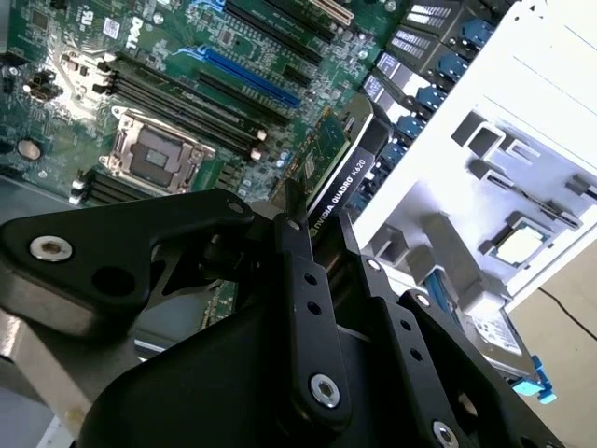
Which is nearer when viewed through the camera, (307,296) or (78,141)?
(307,296)

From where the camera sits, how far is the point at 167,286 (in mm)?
94

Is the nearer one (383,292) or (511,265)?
(383,292)

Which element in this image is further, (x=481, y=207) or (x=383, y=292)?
(x=481, y=207)

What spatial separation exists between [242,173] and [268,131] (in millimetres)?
52

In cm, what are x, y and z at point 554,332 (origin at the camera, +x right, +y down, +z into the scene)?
(122.1, 52.0, 173.5)

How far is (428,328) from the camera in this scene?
0.345 ft

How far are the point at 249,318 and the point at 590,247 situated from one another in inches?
72.88

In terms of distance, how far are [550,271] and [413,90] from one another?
0.392m

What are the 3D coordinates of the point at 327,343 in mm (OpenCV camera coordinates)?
(6, 24, 74)

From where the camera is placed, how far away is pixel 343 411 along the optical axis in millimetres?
61

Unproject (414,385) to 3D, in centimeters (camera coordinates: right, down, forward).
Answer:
(2.3, 3.2, 7.2)

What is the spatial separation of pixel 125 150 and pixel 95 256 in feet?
1.091

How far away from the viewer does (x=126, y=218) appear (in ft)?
0.267

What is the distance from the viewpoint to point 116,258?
0.071 metres

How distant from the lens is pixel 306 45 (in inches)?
12.40

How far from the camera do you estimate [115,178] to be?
381 millimetres

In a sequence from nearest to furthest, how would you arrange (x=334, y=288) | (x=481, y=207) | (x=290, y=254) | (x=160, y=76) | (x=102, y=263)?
(x=102, y=263)
(x=290, y=254)
(x=334, y=288)
(x=160, y=76)
(x=481, y=207)

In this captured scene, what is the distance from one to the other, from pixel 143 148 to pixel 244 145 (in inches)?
3.97

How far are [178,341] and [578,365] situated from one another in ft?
7.429

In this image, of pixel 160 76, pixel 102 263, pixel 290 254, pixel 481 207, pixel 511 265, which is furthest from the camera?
pixel 511 265

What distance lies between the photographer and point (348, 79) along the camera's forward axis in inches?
13.03

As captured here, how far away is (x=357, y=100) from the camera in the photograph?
138mm
